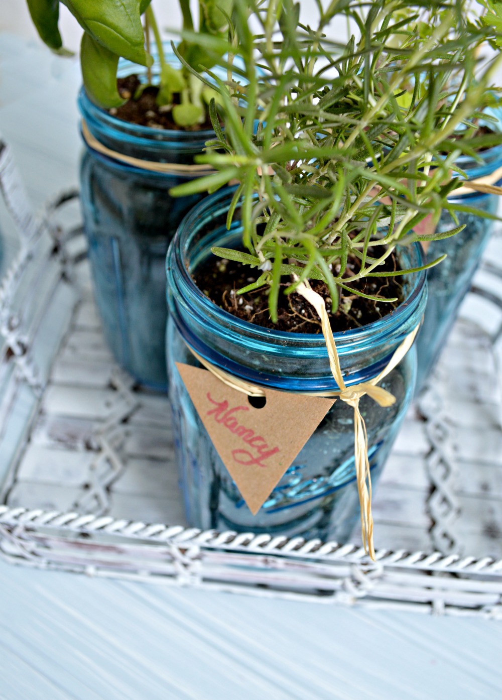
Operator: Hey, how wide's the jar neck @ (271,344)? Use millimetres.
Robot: 67
